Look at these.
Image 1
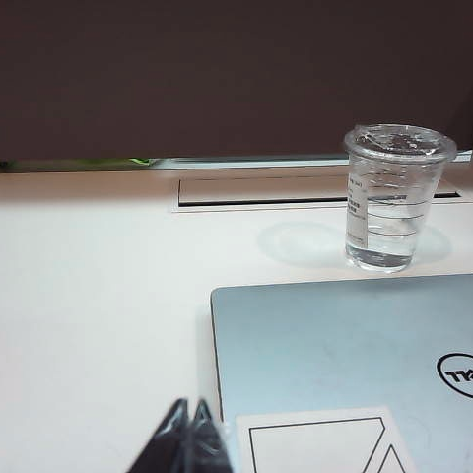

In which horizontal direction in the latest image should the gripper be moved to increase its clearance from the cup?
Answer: left
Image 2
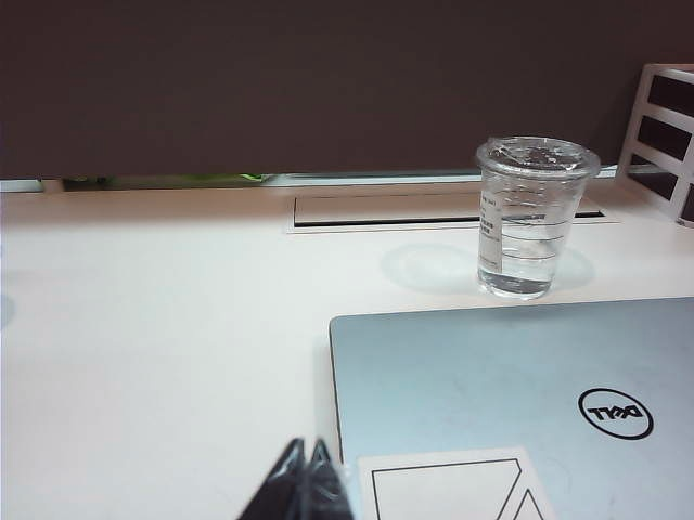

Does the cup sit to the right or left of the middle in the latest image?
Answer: right
